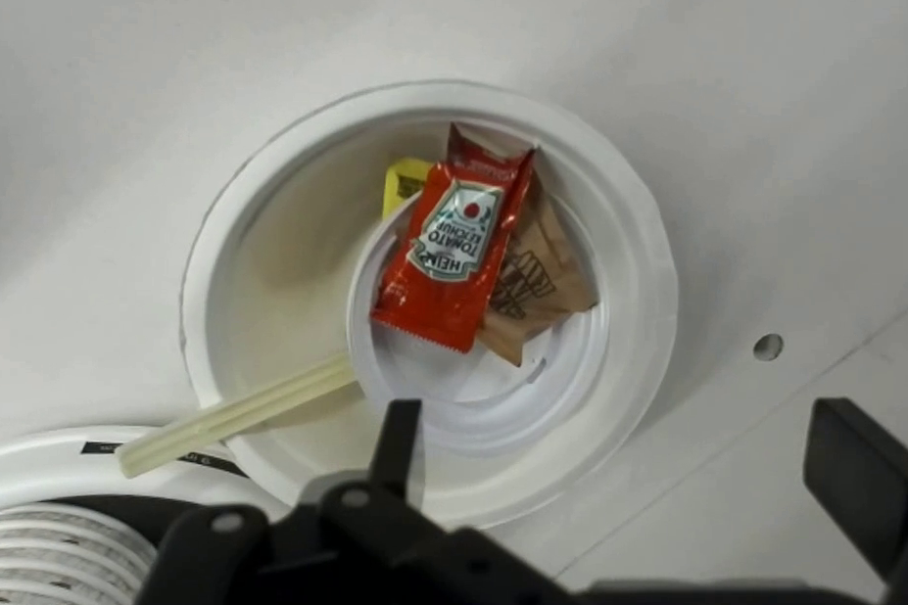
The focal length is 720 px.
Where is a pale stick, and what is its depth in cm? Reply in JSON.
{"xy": [263, 401], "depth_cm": 21.8}
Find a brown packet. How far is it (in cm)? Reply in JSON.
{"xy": [552, 270], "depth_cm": 23.1}
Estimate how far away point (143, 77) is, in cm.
22.5
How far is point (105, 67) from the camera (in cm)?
22.2
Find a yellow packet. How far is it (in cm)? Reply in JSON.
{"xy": [404, 180], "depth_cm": 22.9}
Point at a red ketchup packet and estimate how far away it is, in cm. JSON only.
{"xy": [442, 294], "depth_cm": 21.7}
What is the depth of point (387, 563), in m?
0.10
